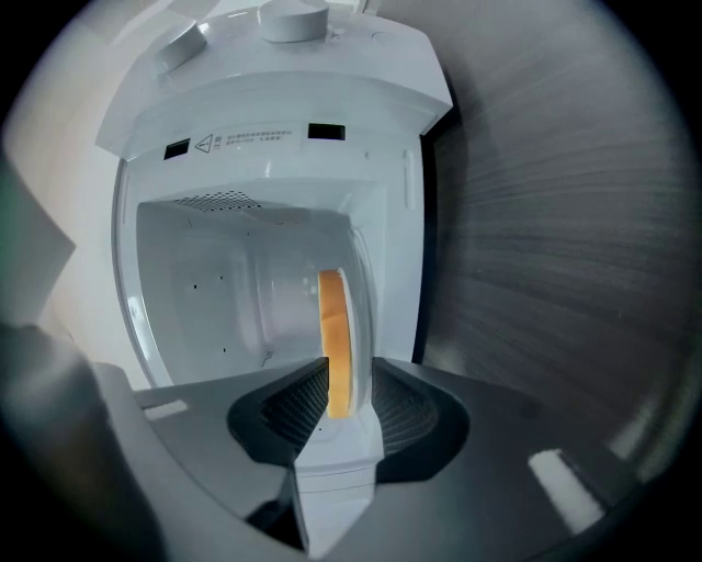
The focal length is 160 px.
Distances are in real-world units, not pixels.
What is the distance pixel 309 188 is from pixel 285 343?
0.367 metres

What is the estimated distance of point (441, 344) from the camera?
113 mm

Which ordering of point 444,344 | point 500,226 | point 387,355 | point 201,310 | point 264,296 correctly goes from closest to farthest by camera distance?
point 500,226 → point 444,344 → point 387,355 → point 201,310 → point 264,296

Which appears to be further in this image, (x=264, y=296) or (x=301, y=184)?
(x=264, y=296)

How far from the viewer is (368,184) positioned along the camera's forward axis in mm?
99

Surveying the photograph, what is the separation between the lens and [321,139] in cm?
8.2

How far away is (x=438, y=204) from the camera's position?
11.2 cm

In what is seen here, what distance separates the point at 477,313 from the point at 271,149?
6.17 inches

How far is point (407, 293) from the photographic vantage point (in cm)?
11.1

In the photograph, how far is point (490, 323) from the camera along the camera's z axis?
0.074 metres

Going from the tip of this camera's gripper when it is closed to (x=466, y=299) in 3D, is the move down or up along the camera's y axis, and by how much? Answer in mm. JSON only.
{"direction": "up", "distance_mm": 40}

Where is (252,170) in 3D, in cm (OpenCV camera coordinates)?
(-5.8, -6.4, 8.0)

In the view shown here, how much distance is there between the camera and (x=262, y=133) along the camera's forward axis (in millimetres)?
74

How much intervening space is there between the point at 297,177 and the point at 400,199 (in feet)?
0.214

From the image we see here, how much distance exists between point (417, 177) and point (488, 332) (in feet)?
0.346

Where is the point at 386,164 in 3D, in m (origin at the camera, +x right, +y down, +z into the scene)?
(0.023, -0.073, 0.092)

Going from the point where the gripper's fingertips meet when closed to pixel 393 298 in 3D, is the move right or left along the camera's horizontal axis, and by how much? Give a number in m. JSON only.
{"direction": "right", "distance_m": 0.036}

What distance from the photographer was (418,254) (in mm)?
106

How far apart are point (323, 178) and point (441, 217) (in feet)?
0.289

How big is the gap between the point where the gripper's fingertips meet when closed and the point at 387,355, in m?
0.047

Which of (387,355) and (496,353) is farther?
(387,355)

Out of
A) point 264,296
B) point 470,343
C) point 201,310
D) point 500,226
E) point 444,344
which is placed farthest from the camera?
point 264,296

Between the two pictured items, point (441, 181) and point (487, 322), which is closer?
point (487, 322)

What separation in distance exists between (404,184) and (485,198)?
50 mm

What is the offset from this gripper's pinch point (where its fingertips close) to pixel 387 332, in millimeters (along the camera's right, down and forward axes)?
(34, -14, 9)

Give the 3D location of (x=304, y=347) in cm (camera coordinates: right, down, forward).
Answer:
(-11.3, 16.8, 37.7)

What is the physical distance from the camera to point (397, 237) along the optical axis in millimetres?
101
